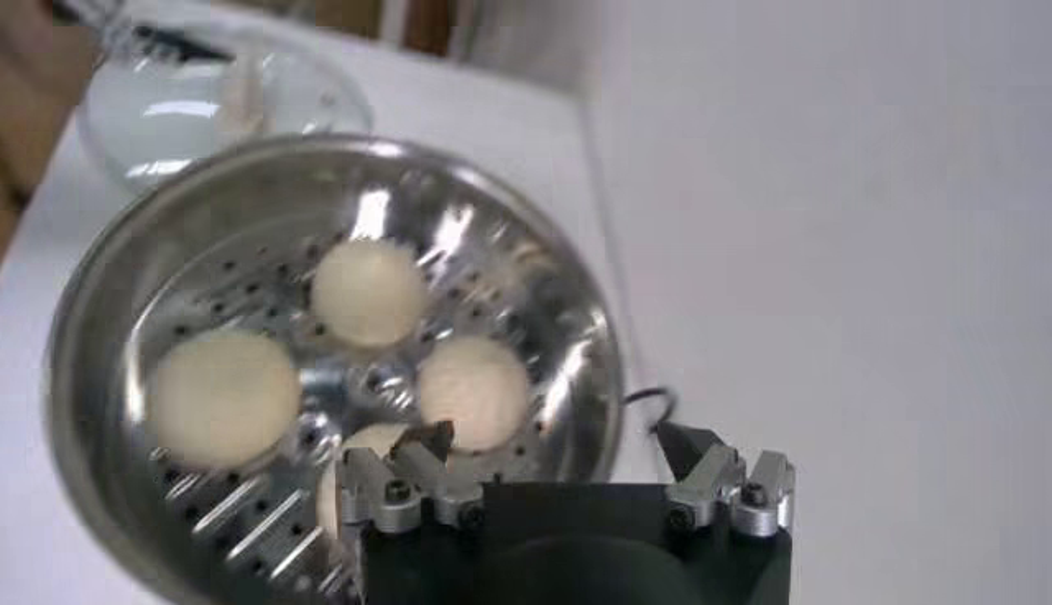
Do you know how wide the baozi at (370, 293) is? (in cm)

7.6 cm

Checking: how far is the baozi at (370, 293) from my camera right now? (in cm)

34.1 cm

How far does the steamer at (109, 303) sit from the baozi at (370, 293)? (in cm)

13.5 cm

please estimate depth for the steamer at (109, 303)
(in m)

0.283 m

